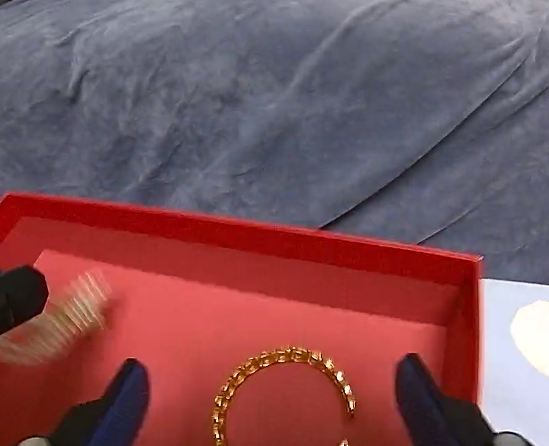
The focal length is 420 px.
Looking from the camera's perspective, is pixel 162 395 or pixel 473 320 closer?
pixel 473 320

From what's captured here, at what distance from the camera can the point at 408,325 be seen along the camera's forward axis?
18.0 cm

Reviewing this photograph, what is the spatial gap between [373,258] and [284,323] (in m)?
0.054

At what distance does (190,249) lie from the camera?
19.5 cm

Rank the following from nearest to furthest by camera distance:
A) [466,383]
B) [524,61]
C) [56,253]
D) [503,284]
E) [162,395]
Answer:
[466,383] → [162,395] → [503,284] → [56,253] → [524,61]

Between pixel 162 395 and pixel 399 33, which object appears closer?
pixel 162 395

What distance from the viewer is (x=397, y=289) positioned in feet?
0.554

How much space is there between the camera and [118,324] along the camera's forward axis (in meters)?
0.196

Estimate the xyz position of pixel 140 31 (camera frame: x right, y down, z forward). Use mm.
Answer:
(-196, -287, 559)

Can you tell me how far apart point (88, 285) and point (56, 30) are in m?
0.625

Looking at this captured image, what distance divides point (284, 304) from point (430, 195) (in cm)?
45.4

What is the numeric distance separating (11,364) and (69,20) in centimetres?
66.3

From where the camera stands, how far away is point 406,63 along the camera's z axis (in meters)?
0.509

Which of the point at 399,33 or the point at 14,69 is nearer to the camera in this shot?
the point at 399,33

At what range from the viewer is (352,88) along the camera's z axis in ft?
1.765

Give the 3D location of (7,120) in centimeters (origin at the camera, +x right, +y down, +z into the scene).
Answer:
(-49.3, -19.7, 65.4)

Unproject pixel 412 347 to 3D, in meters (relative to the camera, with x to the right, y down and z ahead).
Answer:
(0.061, 0.054, 0.172)

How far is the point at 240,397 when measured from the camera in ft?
0.544

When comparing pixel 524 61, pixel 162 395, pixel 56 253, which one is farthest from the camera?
pixel 524 61

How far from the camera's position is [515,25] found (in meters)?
0.476

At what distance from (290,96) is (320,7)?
5.20 inches

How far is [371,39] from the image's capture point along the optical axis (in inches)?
19.87

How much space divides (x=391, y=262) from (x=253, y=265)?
0.203 feet
